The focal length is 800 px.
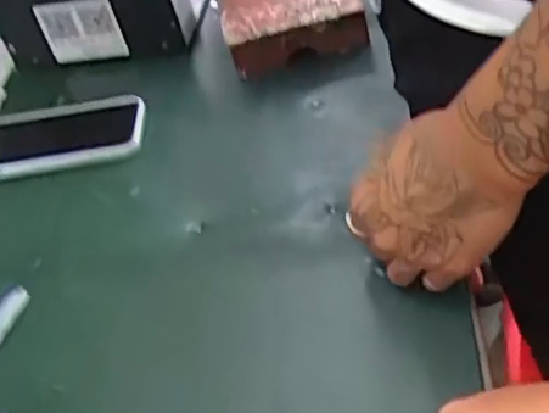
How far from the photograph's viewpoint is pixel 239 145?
835mm

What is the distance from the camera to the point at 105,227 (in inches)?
24.46

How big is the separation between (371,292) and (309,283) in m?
0.04

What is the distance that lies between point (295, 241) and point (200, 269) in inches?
2.72

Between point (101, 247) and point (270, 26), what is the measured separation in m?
0.25

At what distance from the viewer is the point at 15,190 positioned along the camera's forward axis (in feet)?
2.26

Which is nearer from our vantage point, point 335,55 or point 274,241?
point 274,241

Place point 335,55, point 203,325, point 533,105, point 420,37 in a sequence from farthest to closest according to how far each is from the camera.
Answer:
point 335,55
point 203,325
point 420,37
point 533,105

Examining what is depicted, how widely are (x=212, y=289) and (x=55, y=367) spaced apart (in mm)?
113

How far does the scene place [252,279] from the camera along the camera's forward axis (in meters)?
0.56

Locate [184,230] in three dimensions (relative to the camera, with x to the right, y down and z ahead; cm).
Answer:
(-6.5, 1.7, 59.5)

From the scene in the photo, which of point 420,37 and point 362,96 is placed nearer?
point 420,37

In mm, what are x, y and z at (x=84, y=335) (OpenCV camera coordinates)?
(-127, 86, 561)

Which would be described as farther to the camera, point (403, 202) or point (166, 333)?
point (166, 333)

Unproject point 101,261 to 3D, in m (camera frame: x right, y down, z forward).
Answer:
(-0.124, 0.039, 0.598)

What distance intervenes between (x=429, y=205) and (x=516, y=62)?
108mm

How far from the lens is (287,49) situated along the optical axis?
0.72 metres

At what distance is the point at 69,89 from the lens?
2.729 ft

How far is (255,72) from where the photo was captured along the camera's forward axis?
73.1 cm

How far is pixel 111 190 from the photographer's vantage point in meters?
0.65

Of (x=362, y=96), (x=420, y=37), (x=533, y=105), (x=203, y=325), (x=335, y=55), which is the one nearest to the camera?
(x=533, y=105)

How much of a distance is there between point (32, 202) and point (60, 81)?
195 mm

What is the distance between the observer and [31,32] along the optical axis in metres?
0.79
